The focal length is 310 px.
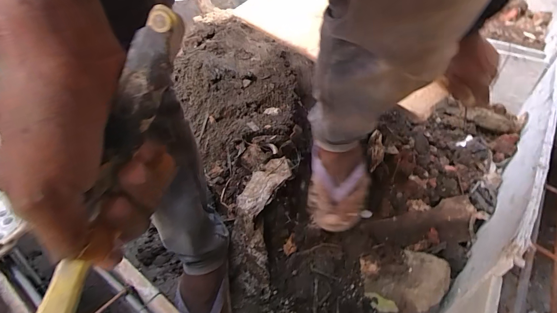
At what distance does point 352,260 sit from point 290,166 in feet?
0.701

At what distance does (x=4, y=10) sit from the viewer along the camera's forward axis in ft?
0.498

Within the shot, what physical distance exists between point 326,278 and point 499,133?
2.049 feet

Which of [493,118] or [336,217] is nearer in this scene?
[336,217]

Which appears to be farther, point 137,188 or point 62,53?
point 137,188

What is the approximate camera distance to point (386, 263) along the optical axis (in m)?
0.571

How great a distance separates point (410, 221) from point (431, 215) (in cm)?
4.4

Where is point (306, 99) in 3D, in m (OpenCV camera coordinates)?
(0.066, -0.135, 0.741)

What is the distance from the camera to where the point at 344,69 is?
296 millimetres

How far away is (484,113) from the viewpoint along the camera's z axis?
842mm

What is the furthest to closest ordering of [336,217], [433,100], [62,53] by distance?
1. [336,217]
2. [433,100]
3. [62,53]

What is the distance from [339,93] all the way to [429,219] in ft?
1.404

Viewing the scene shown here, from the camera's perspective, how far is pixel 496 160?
31.03 inches

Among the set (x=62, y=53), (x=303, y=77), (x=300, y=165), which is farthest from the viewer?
(x=303, y=77)

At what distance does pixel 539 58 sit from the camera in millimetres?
1083

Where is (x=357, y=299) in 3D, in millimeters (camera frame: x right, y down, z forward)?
(138, 252, 551)

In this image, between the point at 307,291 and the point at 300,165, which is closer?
the point at 307,291

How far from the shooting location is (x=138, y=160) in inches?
7.45

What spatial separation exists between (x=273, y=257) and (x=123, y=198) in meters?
0.423

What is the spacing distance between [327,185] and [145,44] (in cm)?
42.9

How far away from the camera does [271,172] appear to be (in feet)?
2.002

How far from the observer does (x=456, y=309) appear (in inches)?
19.22

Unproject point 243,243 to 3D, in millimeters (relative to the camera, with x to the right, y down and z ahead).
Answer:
(-66, 163, 591)
